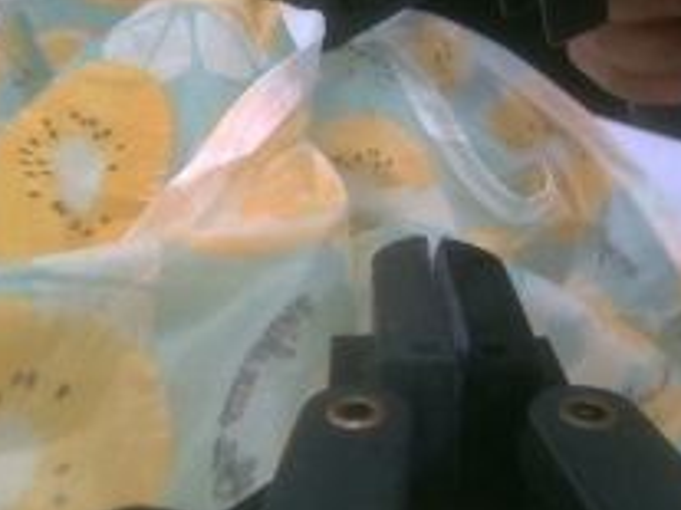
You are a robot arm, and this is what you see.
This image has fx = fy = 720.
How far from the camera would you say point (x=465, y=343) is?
roughly 3.4 in

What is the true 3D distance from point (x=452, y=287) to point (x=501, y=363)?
roughly 0.8 in

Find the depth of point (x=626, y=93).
roughly 8.8 in

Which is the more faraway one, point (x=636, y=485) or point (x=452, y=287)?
point (x=452, y=287)

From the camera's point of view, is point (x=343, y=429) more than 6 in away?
no

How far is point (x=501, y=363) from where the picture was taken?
roughly 3.2 in

